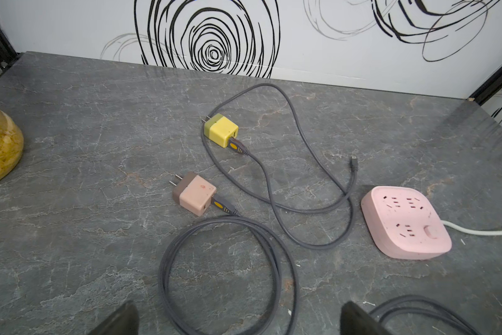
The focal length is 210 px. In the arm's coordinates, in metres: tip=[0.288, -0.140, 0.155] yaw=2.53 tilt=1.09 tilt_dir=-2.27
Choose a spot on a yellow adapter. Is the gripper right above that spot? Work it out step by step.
Yellow adapter: pixel (221, 130)
Where the gripper would land: (216, 330)
Offset right in the image ≈ -0.009 m (as if seen from straight overhead; perspective puts the point's pixel right of the landing spot)
Offset up in the image ≈ 0.258 m
Image right, in the arm's axes = (cos(yaw), sin(yaw)) = (cos(2.53), sin(2.53)) = (-0.819, 0.574)
Image up, in the arm's axes = (-sin(yaw), cos(yaw)) = (-0.574, -0.819)
Move = offset right × image right + offset up × image up = -0.009 × (-0.819, 0.574) + 0.258 × (-0.574, -0.819) = (-0.141, -0.216) m
Target = tip + move = (0.288, -0.140) + (-0.141, -0.216) = (0.147, -0.356) m
Length of the move = √((-0.141)² + (-0.216)²) = 0.258 m
Lined up (within 0.02 m)? 0.258 ≥ 0.02, so no
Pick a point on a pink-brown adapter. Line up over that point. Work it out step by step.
Pink-brown adapter: pixel (194, 195)
Where the gripper would land: (216, 330)
Offset right in the image ≈ -0.038 m
Offset up in the image ≈ 0.137 m
Image right, in the arm's axes = (cos(yaw), sin(yaw)) = (cos(2.53), sin(2.53)) = (-0.819, 0.574)
Image up, in the arm's axes = (-sin(yaw), cos(yaw)) = (-0.574, -0.819)
Move = offset right × image right + offset up × image up = -0.038 × (-0.819, 0.574) + 0.137 × (-0.574, -0.819) = (-0.048, -0.134) m
Target = tip + move = (0.288, -0.140) + (-0.048, -0.134) = (0.240, -0.274) m
Length of the move = √((-0.048)² + (-0.134)²) = 0.142 m
Lined up before moving (within 0.02 m)? 0.142 ≥ 0.02, so no
